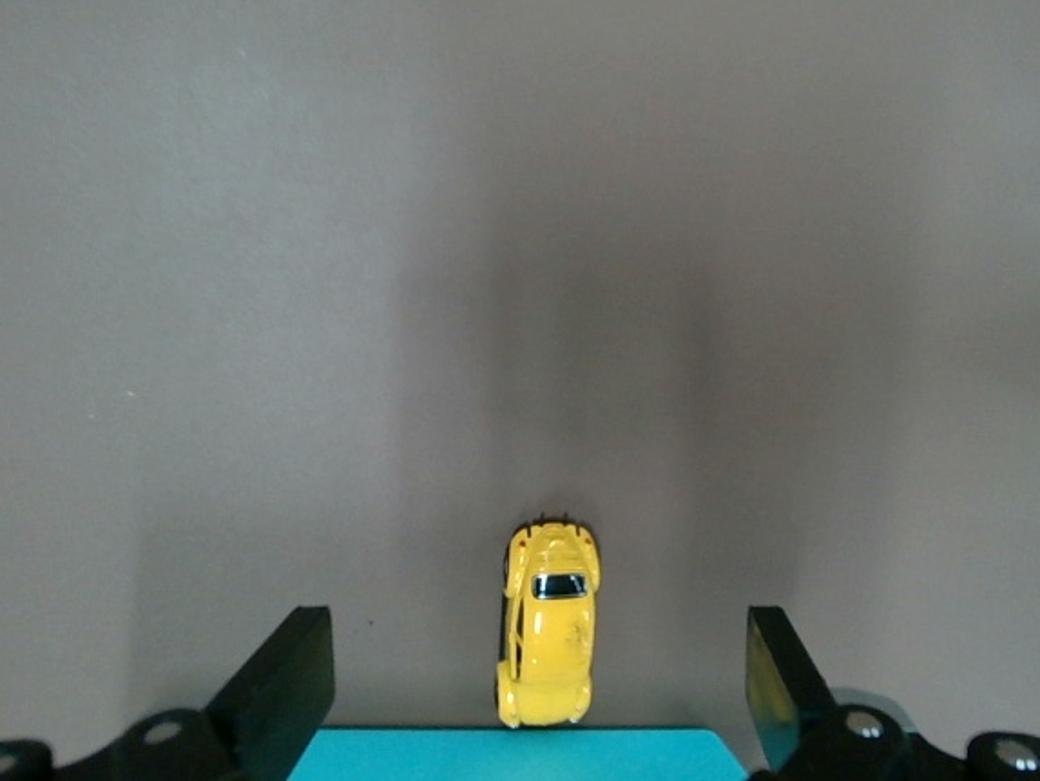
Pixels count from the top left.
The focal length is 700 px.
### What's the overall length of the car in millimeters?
105mm

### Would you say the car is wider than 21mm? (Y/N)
Y

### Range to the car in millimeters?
332mm

